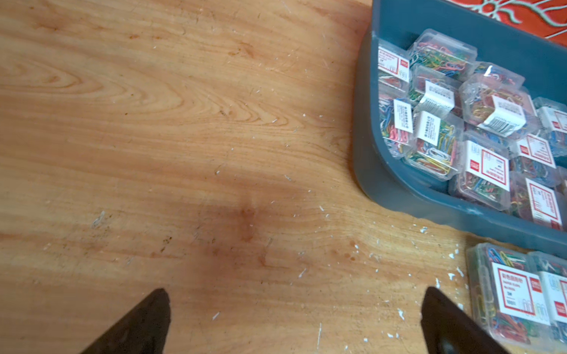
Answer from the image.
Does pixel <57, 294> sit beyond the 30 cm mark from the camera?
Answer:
Nope
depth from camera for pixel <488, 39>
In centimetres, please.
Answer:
Its depth is about 28.7 cm.
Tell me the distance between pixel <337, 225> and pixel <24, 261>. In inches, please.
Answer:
It's about 8.5 in.
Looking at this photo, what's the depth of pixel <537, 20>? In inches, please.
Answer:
Somewhere near 17.6 in.
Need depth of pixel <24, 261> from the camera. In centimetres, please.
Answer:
Somewhere near 17.1 cm.
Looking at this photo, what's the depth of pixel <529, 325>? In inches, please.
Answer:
It's roughly 7.6 in from the lens.
